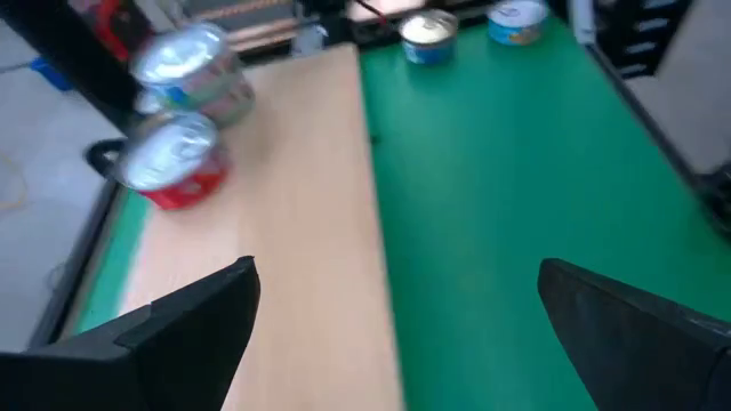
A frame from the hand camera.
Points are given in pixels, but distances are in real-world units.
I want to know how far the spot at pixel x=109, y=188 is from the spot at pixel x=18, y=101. 293.0 centimeters
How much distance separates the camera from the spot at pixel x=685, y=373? I'd estimate 6.3 centimeters.
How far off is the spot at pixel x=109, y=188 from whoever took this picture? That's 55.8 centimeters.
